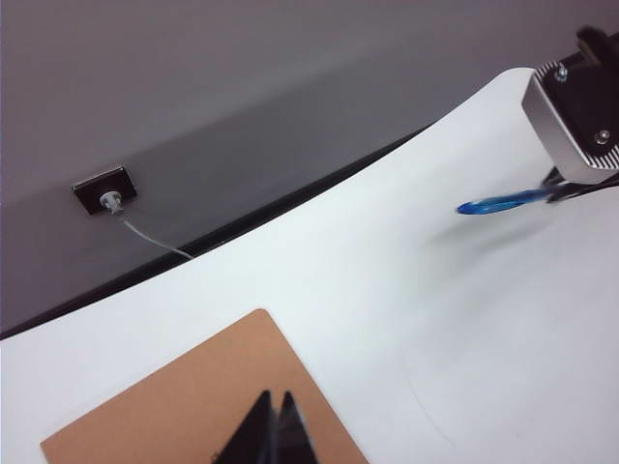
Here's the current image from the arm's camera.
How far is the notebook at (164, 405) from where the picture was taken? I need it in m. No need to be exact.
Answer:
About 0.33 metres from the camera.
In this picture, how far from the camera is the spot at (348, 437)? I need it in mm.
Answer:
Depth: 326 millimetres.
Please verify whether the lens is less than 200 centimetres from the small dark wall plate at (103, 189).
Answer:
Yes
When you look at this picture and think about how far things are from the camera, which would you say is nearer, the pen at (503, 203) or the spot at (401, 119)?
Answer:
Closer: the pen at (503, 203)
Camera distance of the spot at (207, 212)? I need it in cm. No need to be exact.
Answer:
The spot at (207, 212) sits about 101 centimetres away.
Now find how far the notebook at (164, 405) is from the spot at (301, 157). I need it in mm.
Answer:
I'd say 778 millimetres.
